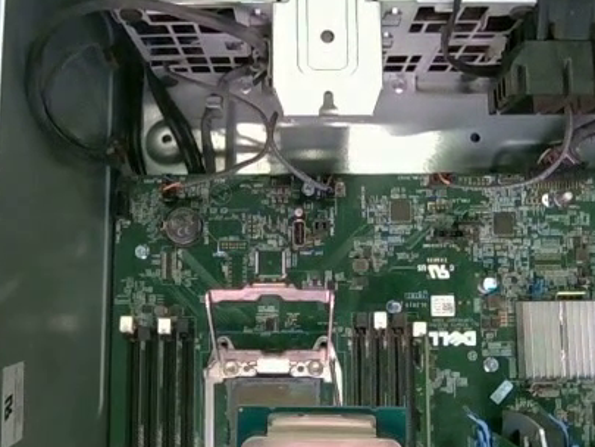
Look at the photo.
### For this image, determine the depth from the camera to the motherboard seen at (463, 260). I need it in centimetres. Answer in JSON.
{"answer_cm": 33}

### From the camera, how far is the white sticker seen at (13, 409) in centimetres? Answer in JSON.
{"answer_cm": 21}

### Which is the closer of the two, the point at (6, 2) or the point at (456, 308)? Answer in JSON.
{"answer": "point at (6, 2)"}

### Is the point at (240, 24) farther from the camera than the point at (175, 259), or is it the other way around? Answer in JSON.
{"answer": "point at (175, 259)"}

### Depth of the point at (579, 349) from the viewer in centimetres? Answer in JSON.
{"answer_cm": 31}

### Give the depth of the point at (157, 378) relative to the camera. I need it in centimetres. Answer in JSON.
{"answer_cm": 32}

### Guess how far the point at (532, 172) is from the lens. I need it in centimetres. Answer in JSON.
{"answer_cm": 33}

